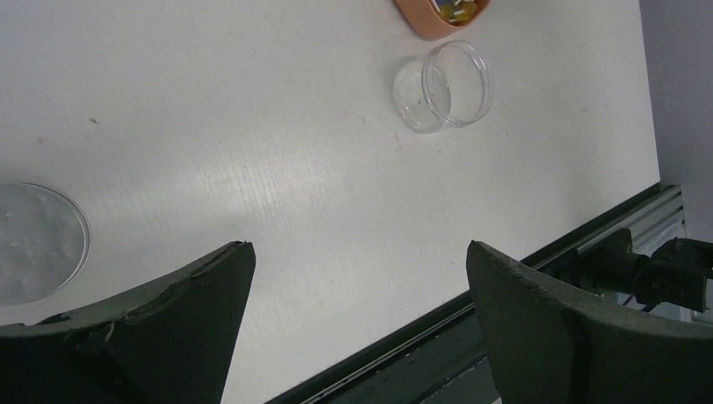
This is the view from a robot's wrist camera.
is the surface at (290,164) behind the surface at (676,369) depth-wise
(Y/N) Y.
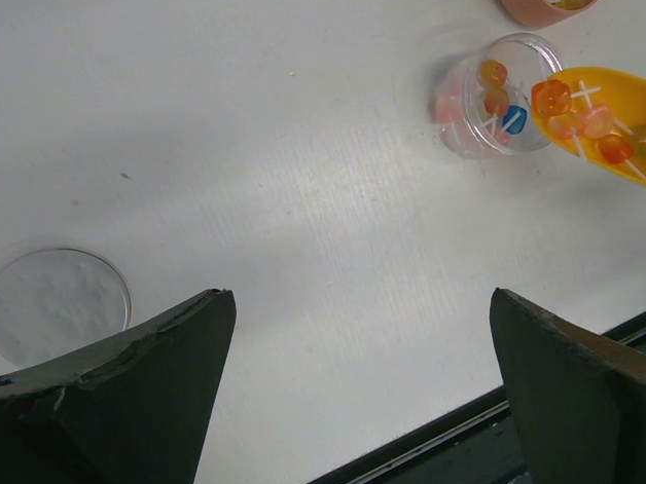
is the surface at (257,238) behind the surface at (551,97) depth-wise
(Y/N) Y.
